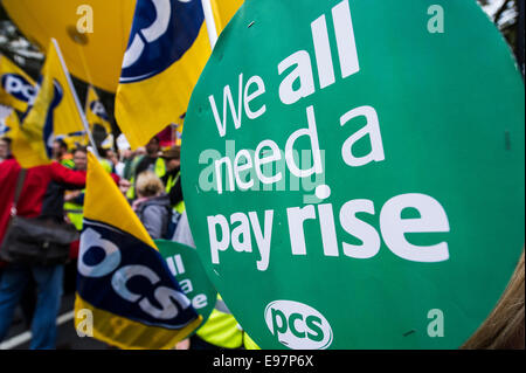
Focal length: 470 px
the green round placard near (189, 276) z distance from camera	1.87m
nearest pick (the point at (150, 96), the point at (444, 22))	the point at (444, 22)
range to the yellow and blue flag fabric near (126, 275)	1.70m
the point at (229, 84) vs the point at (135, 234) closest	the point at (229, 84)
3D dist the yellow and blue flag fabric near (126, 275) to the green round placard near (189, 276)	0.27m
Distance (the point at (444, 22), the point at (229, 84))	0.53m
